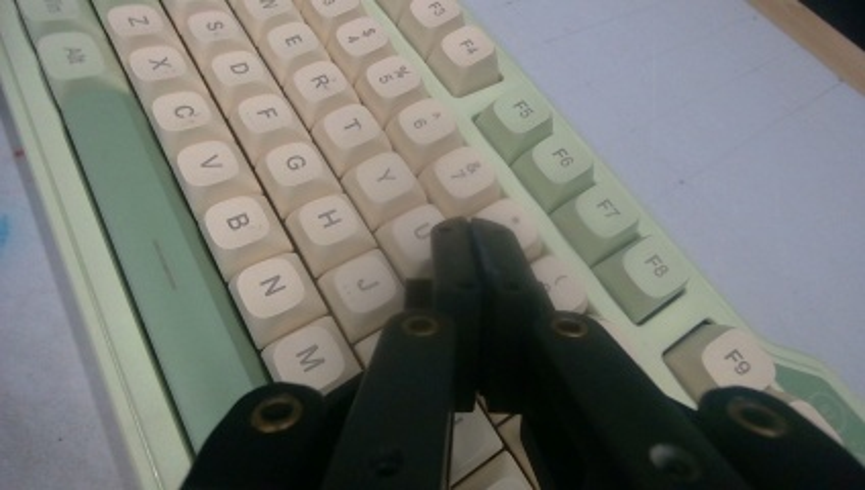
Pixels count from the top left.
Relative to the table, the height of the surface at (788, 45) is 0.00 m.
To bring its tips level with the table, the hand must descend 0.03 m.
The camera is 0.13 m above the table.
